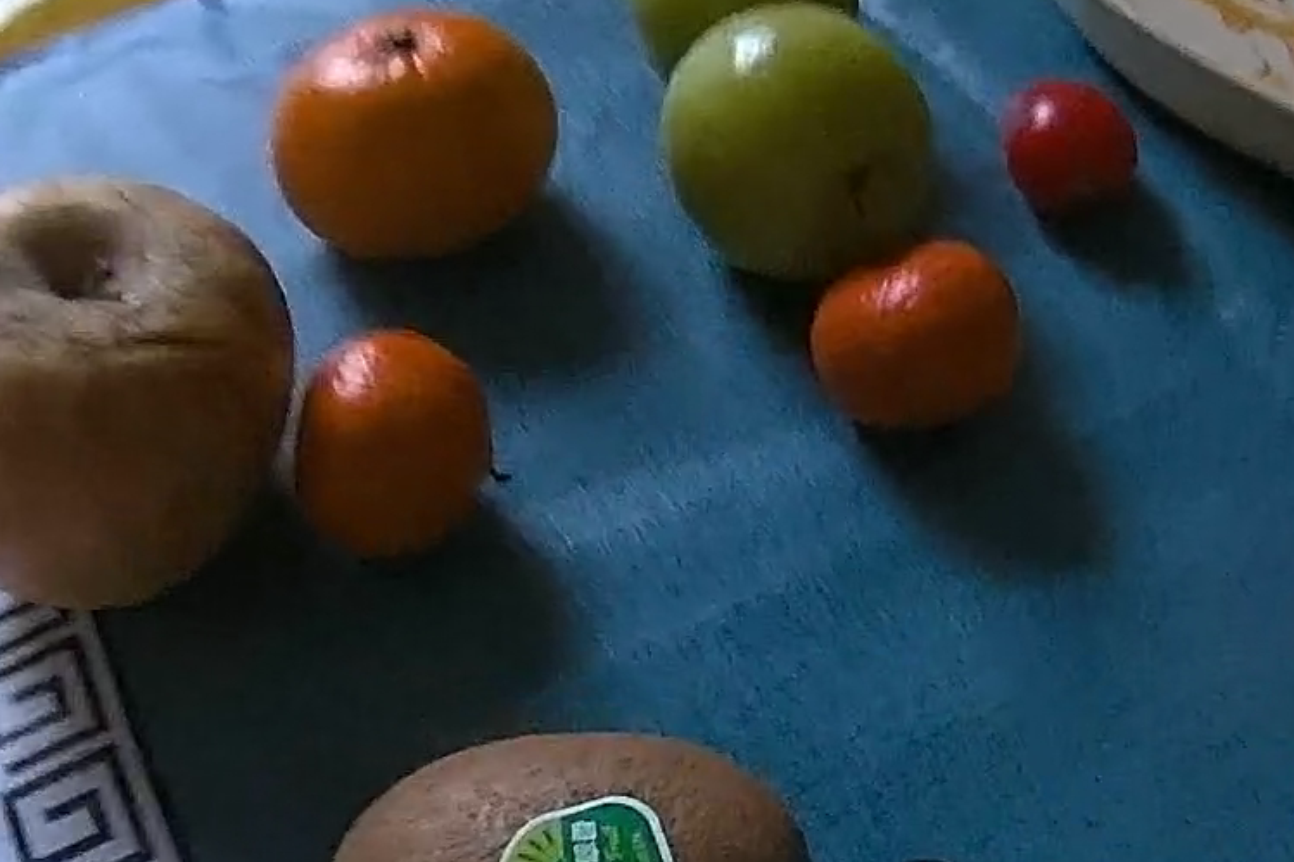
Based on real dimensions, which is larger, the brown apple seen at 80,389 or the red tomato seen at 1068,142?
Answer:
The brown apple
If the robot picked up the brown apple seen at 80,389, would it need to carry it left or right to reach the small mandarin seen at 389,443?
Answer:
Right
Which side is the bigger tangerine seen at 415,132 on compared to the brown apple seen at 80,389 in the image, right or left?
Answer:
Right
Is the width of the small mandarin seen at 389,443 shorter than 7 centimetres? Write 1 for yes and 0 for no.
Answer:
1
